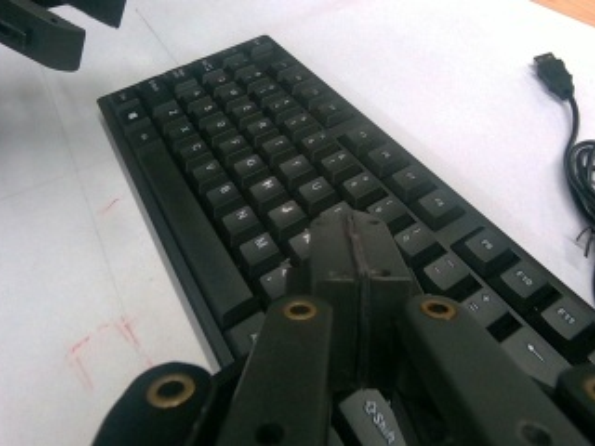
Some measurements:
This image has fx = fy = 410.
Operator: Would the USB plug at pixel (555,71) be more than 50 cm from the camera in this shot? True or false?
Robot: false
Operator: Which one is closer to the lens, the spot at pixel (421,110) or the spot at pixel (356,171), in this image? Use a full sentence.
Robot: Of the two, the spot at pixel (421,110) and the spot at pixel (356,171), the one nearest the camera is the spot at pixel (356,171).
Operator: Judge whether the spot at pixel (369,123) lies more than 47 cm away from the camera. True or false?
Robot: false
Operator: Please estimate how far the spot at pixel (365,261) lies from the USB plug at pixel (555,71). [cm] Use a full sentence.
Robot: Taking depth into account, the spot at pixel (365,261) and the USB plug at pixel (555,71) are 26.2 cm apart.
Operator: Which is farther away in this picture, the spot at pixel (365,261) or the spot at pixel (495,283)? Use a full sentence.
Robot: As for the spot at pixel (365,261) and the spot at pixel (495,283), the farther away is the spot at pixel (495,283).
Operator: does the spot at pixel (313,147) sit closer to the lens than the spot at pixel (244,49) does
True or false?
Robot: true
Operator: Calculate the distance from the spot at pixel (421,110) to the spot at pixel (244,49). [cm] Use a full sentence.
Robot: The vector from the spot at pixel (421,110) to the spot at pixel (244,49) has a length of 12.8 cm.
